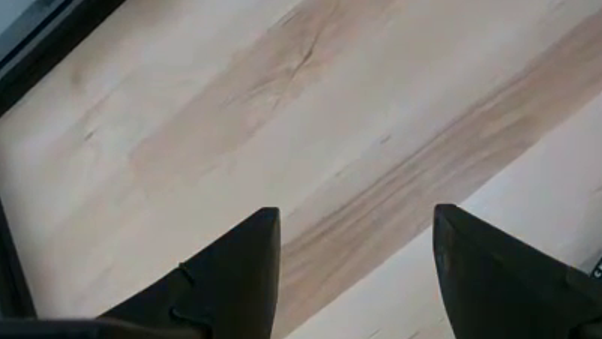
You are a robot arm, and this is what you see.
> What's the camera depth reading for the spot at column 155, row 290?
around 0.070 m
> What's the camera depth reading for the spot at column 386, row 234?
around 0.201 m
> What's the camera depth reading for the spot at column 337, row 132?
around 0.221 m
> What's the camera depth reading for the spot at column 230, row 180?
around 0.237 m
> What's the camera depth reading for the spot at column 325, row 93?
around 0.228 m
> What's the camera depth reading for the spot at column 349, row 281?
around 0.203 m
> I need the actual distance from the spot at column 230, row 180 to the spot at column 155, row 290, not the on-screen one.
around 0.169 m
